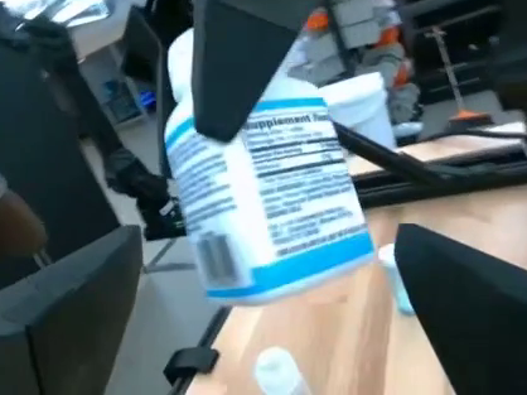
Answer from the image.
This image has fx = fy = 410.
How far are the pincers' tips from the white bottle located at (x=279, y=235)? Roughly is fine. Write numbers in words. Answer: Four millimetres
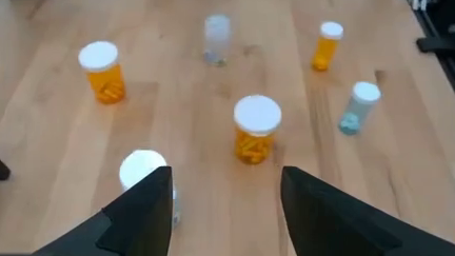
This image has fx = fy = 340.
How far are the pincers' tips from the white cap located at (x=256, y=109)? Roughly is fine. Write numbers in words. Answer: Two hundred thirty-one millimetres
